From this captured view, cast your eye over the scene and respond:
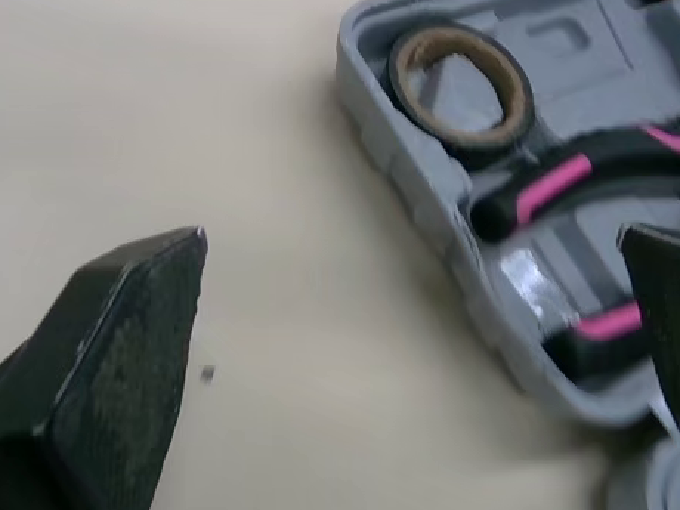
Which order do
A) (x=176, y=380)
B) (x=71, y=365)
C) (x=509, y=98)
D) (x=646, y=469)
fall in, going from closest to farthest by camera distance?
(x=71, y=365) < (x=176, y=380) < (x=646, y=469) < (x=509, y=98)

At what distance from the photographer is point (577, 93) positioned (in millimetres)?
182

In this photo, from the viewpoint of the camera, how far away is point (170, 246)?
8.5 centimetres

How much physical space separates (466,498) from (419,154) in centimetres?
8.3

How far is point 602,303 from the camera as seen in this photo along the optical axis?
0.487 feet

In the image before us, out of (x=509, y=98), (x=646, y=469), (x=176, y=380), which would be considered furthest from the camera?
(x=509, y=98)

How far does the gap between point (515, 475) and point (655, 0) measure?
0.188m

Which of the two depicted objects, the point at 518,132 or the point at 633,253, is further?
the point at 518,132

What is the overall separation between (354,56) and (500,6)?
0.205 ft

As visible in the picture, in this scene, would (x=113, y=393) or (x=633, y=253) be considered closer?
(x=113, y=393)

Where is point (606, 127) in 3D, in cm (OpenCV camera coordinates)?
(8.6, -4.1, 17.9)

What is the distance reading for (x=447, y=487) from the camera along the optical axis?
5.13 inches

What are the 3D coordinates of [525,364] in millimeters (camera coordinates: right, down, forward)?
(43, 25, 131)

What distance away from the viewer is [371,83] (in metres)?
0.154

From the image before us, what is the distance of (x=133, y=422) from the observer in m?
0.069

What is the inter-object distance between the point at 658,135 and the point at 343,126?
0.313 feet

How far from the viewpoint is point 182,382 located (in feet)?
0.289

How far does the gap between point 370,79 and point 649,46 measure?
0.116 metres

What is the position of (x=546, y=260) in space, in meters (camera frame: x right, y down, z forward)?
(0.055, 0.002, 0.150)

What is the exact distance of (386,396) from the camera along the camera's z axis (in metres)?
0.138

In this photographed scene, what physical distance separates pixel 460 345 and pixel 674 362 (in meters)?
0.073

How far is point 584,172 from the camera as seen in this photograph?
0.154 meters
